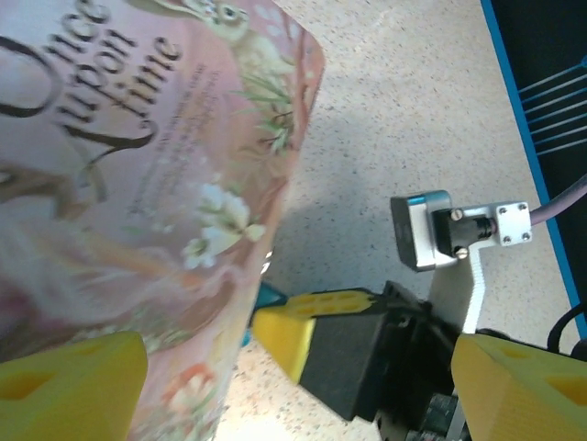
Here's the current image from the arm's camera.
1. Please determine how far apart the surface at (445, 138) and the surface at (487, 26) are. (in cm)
28.6 cm.
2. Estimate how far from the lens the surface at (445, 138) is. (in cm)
42.4 cm.
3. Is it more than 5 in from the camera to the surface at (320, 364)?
Yep.
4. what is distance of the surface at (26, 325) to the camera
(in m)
0.102 m.
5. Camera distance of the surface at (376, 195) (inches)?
13.1 in.
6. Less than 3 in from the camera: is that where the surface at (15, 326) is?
Nope.
